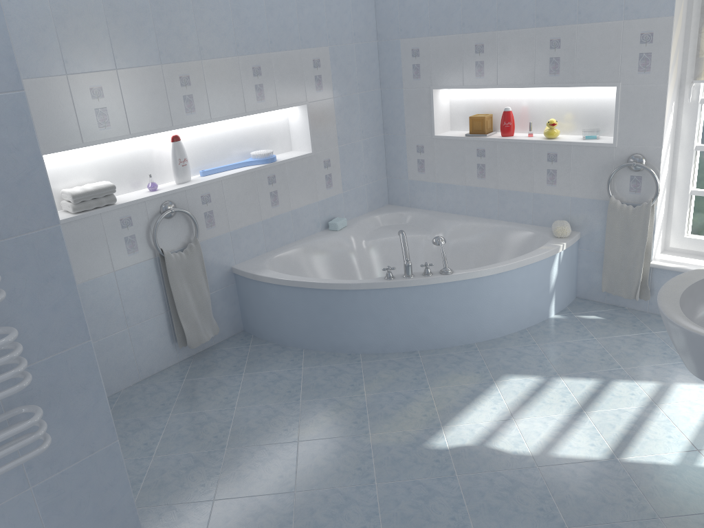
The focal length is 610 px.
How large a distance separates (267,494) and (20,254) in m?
1.46

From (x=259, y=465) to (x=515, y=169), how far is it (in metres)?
2.48

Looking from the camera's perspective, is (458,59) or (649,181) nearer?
(649,181)

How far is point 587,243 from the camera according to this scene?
380 cm

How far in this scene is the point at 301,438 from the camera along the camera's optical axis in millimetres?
2818

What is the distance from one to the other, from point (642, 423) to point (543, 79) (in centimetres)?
206

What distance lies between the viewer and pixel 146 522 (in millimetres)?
2406

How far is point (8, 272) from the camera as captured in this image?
4.90ft

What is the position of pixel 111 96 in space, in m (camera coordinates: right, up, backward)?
(-1.20, 0.84, -3.05)

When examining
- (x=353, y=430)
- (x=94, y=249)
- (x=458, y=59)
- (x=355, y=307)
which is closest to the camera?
(x=353, y=430)

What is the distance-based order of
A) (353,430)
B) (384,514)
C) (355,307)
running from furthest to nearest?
(355,307) > (353,430) > (384,514)

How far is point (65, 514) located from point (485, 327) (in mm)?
2407

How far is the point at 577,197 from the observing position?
375 cm

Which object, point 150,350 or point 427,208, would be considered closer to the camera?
point 150,350

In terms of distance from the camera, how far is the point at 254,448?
278 centimetres

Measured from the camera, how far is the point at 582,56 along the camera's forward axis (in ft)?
11.4

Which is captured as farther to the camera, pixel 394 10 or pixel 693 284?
pixel 394 10

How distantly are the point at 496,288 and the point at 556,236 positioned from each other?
614mm

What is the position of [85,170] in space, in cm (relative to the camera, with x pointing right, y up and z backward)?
(-140, 49, -321)

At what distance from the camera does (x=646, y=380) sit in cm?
301

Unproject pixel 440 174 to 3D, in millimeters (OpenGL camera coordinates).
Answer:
(637, 647, -4395)

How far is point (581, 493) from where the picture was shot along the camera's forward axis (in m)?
2.34

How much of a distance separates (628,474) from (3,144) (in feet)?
7.96
